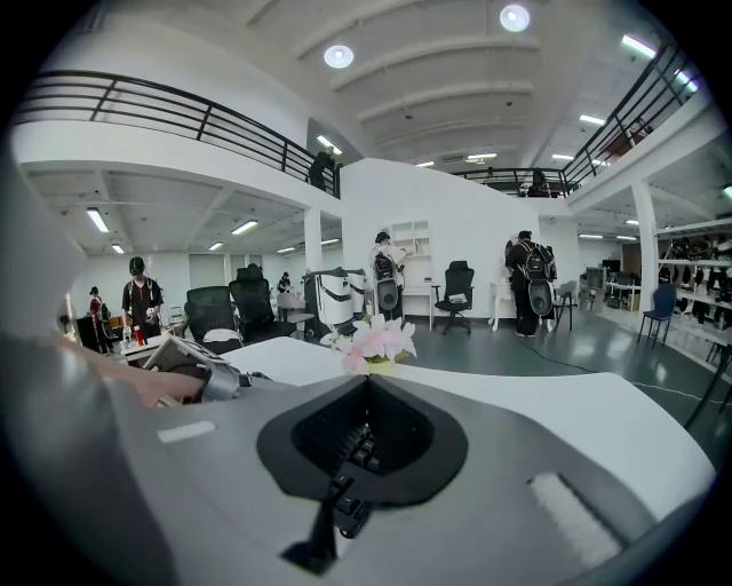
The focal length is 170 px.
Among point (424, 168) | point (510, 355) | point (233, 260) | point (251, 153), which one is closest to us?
point (510, 355)

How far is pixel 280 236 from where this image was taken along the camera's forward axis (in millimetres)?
4615

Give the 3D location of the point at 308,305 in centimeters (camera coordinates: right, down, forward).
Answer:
(-91.6, 21.6, 251.0)

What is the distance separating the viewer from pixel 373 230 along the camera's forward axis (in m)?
3.216

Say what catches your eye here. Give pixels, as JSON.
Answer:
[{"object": "keyboard", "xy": [357, 448]}]

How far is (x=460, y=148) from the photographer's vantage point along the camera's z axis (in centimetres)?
431.3

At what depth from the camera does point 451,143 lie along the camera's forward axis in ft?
13.773

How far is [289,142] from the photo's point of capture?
2354 millimetres

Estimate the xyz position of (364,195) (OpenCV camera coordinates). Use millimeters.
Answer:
(-97, -1927, 3221)

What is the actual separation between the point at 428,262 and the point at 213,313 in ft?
10.082

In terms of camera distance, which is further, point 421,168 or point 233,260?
point 233,260

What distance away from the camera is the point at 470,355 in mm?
1695

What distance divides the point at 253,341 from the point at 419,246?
273.9 centimetres

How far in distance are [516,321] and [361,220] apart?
3338mm

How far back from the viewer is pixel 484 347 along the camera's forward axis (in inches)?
70.78

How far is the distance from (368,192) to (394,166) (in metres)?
0.712

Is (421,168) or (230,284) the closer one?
(230,284)

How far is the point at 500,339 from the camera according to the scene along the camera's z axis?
1.920m
